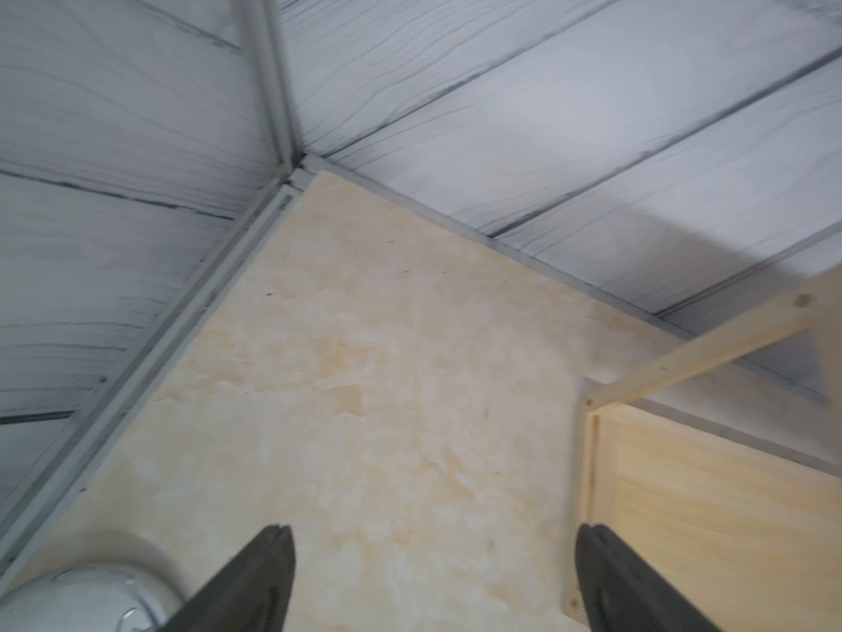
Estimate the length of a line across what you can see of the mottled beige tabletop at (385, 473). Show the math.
Actual span ≈ 37.6 cm
Edge pixels: (170, 372), (563, 557)
Span in the image = √((563 − 170)² + (557 − 372)²) = 434 px
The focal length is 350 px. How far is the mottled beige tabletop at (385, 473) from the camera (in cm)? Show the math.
Distance = focal length × actual span / span in the image = 350 × 37.6 / 434 = 30.3 cm
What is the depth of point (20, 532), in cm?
25.4
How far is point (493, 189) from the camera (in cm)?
35.5
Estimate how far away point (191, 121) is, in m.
0.323
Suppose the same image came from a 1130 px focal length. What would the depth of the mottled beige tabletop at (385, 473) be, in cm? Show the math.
Distance = focal length × actual span / span in the image = 1130 × 37.6 / 434 = 97.9 cm
